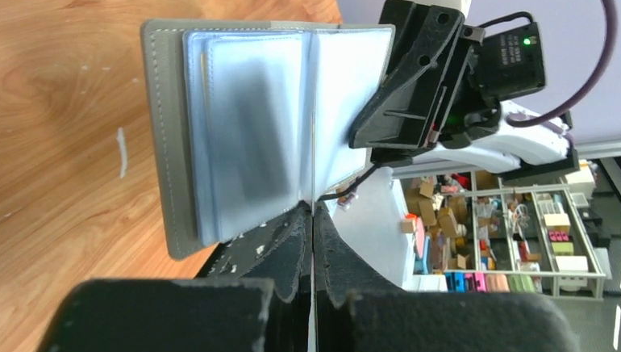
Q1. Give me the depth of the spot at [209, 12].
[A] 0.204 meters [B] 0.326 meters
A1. B

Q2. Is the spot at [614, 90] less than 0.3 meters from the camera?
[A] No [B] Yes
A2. A

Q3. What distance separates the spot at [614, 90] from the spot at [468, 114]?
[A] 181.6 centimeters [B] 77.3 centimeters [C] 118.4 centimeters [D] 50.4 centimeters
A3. D

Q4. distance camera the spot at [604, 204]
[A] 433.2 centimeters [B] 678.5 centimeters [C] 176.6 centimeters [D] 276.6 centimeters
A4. A

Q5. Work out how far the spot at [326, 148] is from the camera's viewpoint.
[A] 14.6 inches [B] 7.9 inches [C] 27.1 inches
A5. B

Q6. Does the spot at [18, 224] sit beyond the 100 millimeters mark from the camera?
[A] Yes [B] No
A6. A

